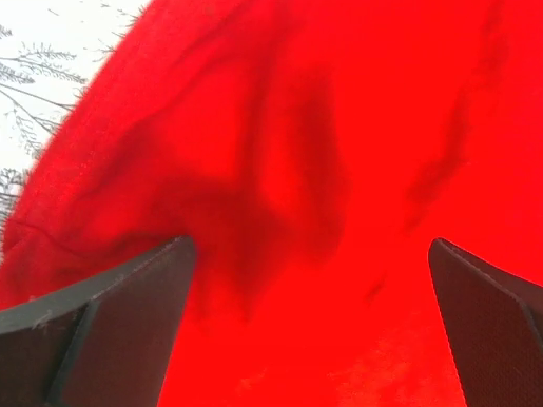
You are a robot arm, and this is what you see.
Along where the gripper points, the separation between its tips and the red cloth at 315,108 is 3.3cm.
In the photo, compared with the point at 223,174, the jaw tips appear lower.
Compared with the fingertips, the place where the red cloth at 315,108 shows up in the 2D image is higher.
